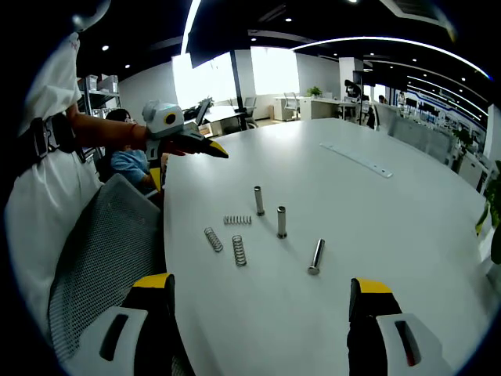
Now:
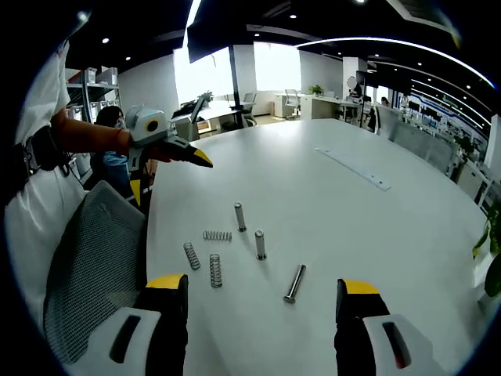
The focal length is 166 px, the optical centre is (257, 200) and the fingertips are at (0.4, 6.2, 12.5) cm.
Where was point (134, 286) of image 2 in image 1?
[151, 272]
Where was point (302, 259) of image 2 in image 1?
[319, 236]
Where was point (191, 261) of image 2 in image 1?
[213, 244]
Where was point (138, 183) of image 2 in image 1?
[158, 171]
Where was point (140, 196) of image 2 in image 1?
[160, 183]
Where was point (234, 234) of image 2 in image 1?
[253, 218]
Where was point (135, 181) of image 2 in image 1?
[154, 169]
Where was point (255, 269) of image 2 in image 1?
[277, 246]
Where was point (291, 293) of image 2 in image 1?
[314, 263]
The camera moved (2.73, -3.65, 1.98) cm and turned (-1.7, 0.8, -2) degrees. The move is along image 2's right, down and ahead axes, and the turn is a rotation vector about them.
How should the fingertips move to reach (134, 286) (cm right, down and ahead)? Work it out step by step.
Match in image 1: (151, 272)
Lens distortion: too large to triangulate
Estimated depth: about 20.1 cm
Right of the camera: about -21.4 cm
Down from the camera: about 15.0 cm
From the fingertips = (right, down, depth) - fingertips = (-21.4, 15.0, 20.1) - (0.4, 6.2, 12.5) = (-21.8, 8.8, 7.6) cm
Between the fingers? no
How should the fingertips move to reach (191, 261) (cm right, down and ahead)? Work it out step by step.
Match in image 1: (213, 244)
Lens distortion: too large to triangulate
Estimated depth: about 23.7 cm
Right of the camera: about -10.5 cm
Down from the camera: about 9.7 cm
From the fingertips = (right, down, depth) - fingertips = (-10.5, 9.7, 23.7) - (0.4, 6.2, 12.5) = (-10.9, 3.5, 11.2) cm
Between the fingers? no
